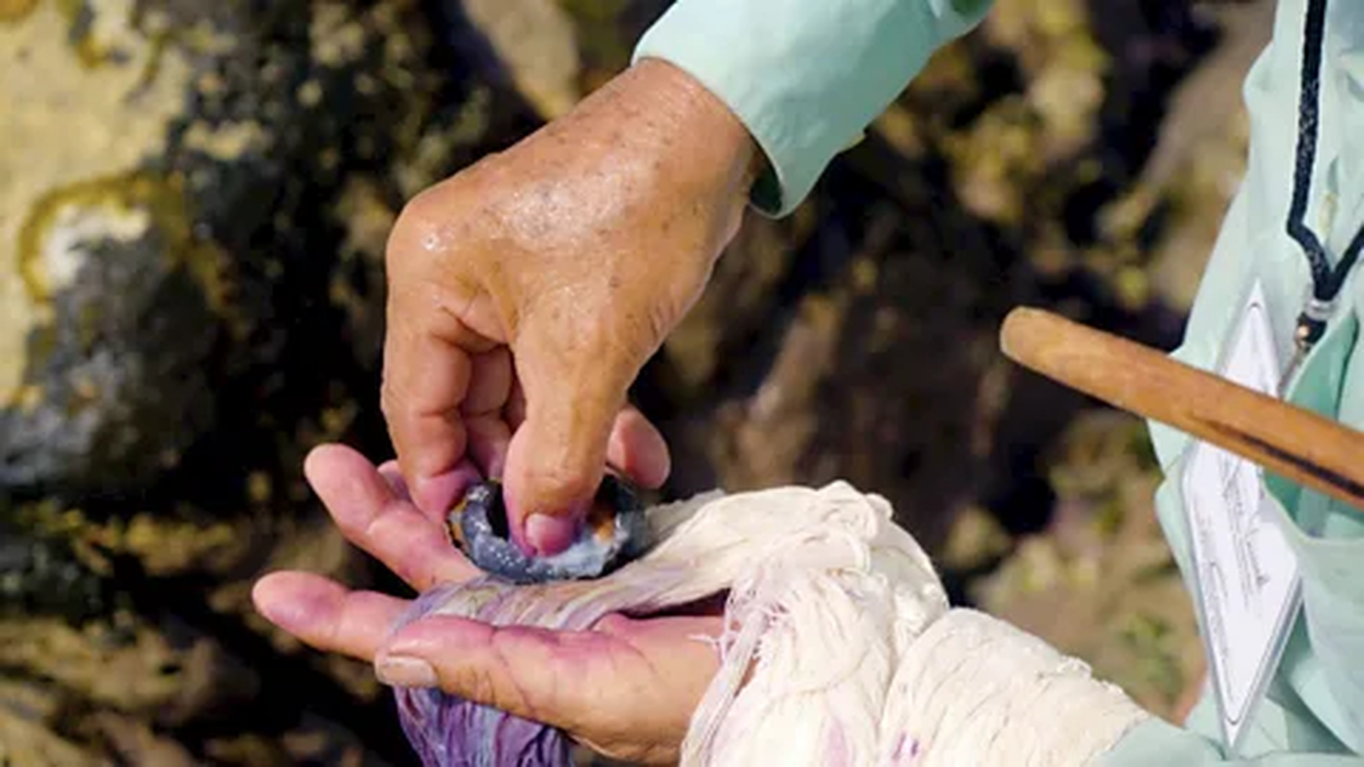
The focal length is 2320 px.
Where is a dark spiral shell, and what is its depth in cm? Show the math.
Location: (572, 563)
Endpoints: (450, 535), (646, 535)
Apparent size = 646 - 450 = 196 px
Physical size ≈ 6.1 cm
Distance = focal length * physical size / apparent size = 2320 * 6.1 / 196 = 72.2 cm
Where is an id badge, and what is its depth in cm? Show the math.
Location: (1240, 544)
Endpoints: (1234, 748), (1257, 282)
Apparent size = sqrt((1257 - 1234)^2 + (748 - 282)^2) = 467 px
Physical size ≈ 12.2 cm
Distance = focal length * physical size / apparent size = 2320 * 12.2 / 467 = 60.6 cm
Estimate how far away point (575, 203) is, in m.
0.673
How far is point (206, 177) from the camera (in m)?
0.867
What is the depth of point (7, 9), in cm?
87.1
